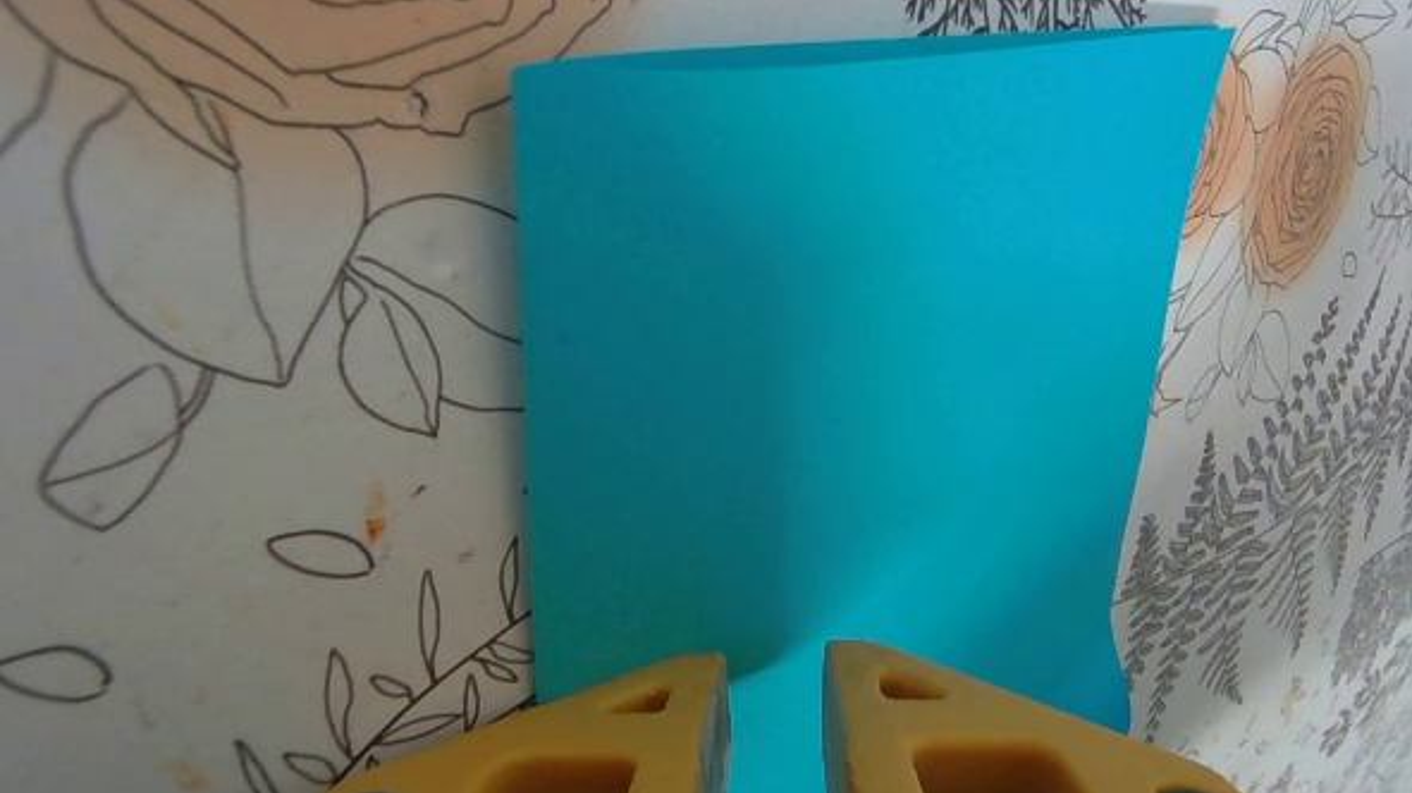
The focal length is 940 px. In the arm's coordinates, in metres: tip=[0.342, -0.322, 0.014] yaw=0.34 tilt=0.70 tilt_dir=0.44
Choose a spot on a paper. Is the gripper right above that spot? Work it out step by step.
Paper: pixel (846, 294)
Where the gripper would land: (755, 677)
Error right in the picture ≈ 0.011 m
Error up in the picture ≈ 0.040 m
Picture right, in the arm's axes = (cos(yaw), sin(yaw)) = (cos(0.34), sin(0.34)) = (0.943, 0.333)
Picture up, in the arm's axes = (-sin(yaw), cos(yaw)) = (-0.333, 0.943)
Move = error right · picture right + error up · picture up = 0.011 · (0.943, 0.333) + 0.040 · (-0.333, 0.943) = (-0.003, 0.041) m
Target = tip + move = (0.342, -0.322) + (-0.003, 0.041) = (0.339, -0.281) m
Distance to move = √((-0.003)² + 0.041²) = 0.041 m
Lined up (within 0.02 m)? 0.041 ≥ 0.02, so no
